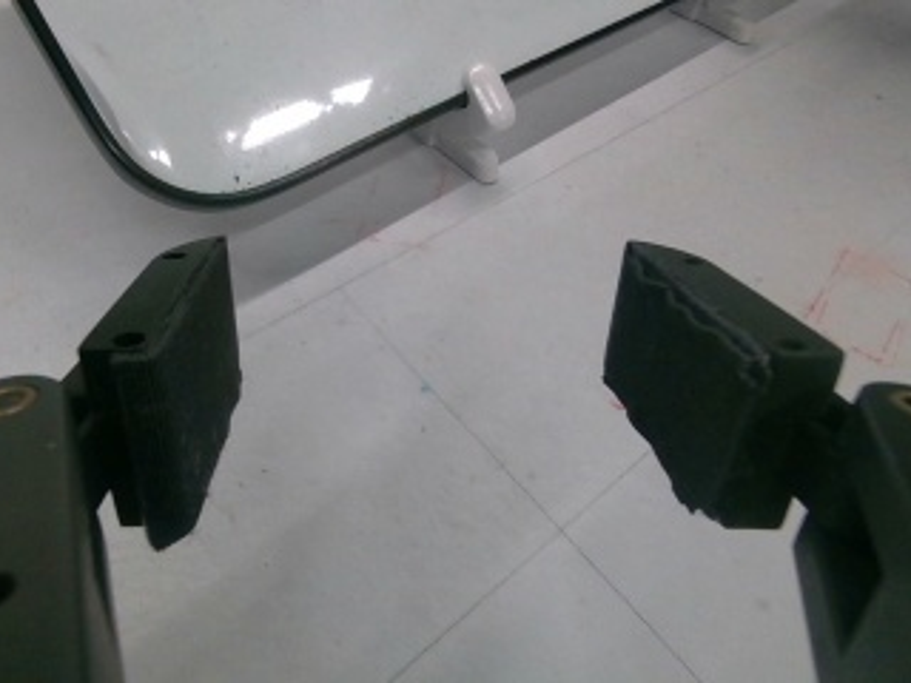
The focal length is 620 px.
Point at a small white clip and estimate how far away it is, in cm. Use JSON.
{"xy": [456, 135], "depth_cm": 21.2}
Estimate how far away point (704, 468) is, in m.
0.09
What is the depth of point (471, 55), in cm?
19.8
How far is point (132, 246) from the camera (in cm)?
19.2
